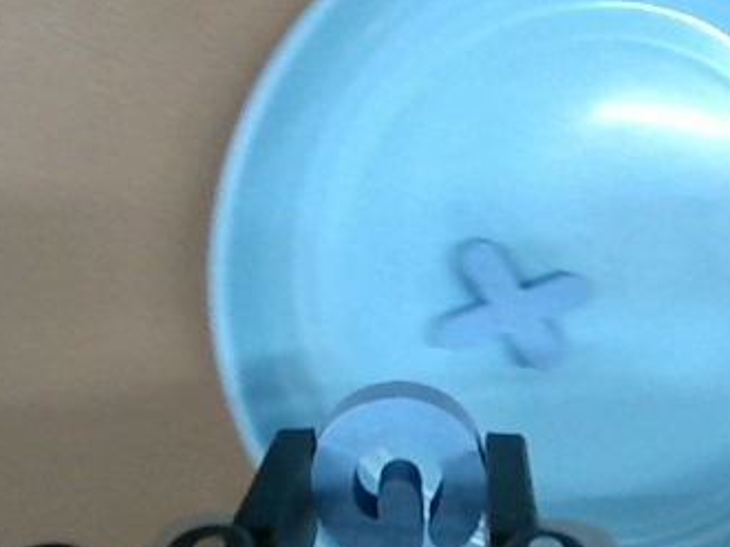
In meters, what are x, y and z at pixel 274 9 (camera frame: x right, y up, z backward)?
(-0.023, 0.068, -0.219)

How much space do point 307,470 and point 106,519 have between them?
0.11 metres

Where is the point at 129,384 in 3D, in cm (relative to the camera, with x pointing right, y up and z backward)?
(-6.1, -2.8, -23.6)

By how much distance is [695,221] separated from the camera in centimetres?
21.8

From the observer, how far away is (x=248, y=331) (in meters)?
0.21

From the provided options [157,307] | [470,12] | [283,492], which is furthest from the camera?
[157,307]

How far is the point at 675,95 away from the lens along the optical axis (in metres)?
0.21

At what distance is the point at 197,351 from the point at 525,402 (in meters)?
0.09

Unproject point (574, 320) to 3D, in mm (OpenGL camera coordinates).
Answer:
(55, -12, -223)

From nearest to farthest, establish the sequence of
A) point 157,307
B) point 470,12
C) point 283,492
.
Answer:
point 283,492
point 470,12
point 157,307

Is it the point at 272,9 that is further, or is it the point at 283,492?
the point at 272,9

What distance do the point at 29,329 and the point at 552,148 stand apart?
0.471 ft

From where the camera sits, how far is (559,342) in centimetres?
22.2

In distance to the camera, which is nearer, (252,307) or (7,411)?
(252,307)

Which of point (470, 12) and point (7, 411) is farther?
point (7, 411)

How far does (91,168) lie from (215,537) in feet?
0.42

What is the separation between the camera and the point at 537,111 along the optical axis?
0.706ft

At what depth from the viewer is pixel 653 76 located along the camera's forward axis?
21.3 centimetres

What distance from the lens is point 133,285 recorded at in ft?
0.76

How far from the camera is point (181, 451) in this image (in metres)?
0.24

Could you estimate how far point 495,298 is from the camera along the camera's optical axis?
22.0 centimetres

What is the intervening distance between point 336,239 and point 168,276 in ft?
0.15
